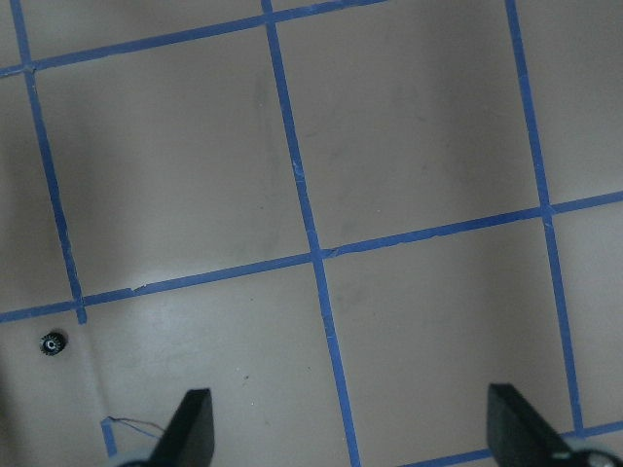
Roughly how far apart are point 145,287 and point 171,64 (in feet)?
0.735

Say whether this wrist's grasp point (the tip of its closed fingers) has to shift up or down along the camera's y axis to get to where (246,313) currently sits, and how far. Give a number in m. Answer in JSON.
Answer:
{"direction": "down", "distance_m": 0.025}

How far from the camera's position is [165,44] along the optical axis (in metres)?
0.444

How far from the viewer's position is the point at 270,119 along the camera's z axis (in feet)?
1.480

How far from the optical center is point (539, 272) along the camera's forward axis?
46.6 centimetres

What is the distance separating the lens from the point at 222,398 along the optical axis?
1.541 ft

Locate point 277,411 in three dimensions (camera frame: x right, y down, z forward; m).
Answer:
(-0.037, 0.185, 0.472)

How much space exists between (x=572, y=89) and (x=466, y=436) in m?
0.373

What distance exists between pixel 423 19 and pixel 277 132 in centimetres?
18.2

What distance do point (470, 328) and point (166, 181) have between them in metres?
0.344

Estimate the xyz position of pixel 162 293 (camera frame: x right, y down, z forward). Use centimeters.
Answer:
(-15.4, 6.1, 46.1)

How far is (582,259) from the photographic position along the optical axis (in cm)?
46.6

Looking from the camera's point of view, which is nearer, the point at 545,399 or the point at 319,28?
the point at 319,28

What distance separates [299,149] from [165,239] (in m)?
0.163

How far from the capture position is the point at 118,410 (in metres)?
0.468

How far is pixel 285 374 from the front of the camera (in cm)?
46.9

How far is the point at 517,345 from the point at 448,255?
121 millimetres

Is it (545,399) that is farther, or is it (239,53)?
(545,399)

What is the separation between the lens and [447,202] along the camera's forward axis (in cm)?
46.0

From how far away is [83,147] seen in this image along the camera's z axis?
450mm

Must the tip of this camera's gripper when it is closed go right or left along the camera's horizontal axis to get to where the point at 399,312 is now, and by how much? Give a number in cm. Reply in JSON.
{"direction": "right", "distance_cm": 7.7}

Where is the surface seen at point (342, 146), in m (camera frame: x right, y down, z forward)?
(0.029, -0.088, 0.454)

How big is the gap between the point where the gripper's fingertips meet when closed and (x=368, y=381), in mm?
329

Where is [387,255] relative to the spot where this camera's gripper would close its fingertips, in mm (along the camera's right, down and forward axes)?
(64, -35, 302)
